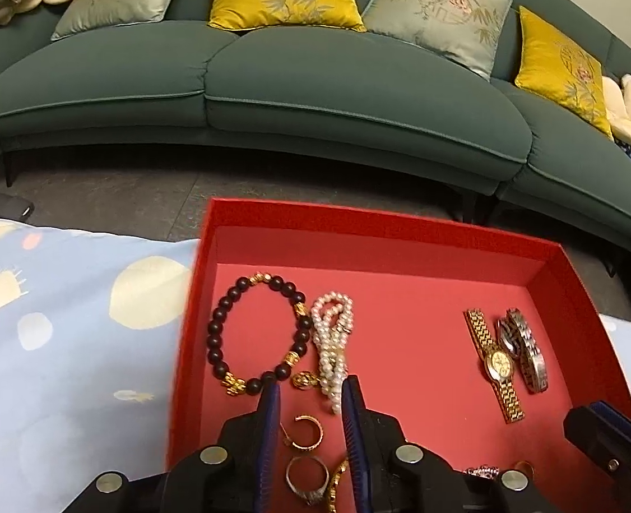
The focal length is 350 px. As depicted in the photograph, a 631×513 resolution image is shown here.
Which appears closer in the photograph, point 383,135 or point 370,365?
point 370,365

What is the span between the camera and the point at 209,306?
17.6 centimetres

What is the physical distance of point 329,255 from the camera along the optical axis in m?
0.21

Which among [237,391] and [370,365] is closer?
[237,391]

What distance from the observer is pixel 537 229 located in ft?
3.33

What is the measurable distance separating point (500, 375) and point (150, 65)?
75.7cm

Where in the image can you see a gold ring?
(305, 431)

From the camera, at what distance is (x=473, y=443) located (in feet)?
0.50

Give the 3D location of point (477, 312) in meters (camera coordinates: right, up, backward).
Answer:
(0.107, -0.034, -0.209)

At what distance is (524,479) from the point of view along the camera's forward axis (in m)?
0.06

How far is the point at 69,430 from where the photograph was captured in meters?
0.12

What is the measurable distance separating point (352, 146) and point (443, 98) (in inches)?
8.60

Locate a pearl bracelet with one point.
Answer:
(333,336)

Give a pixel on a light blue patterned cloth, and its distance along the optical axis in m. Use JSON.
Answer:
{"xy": [30, 375], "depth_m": 0.132}

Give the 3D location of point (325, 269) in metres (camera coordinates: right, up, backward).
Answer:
(0.006, -0.008, -0.213)

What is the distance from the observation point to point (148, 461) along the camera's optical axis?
121 mm

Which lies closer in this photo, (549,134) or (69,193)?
(549,134)

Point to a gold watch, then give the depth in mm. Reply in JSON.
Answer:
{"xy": [495, 364], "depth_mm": 180}

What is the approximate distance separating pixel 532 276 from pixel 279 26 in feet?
2.85

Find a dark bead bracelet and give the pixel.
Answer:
[221,319]

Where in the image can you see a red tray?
[585, 286]

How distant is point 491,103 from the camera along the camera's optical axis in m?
0.66

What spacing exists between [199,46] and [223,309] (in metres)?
0.69
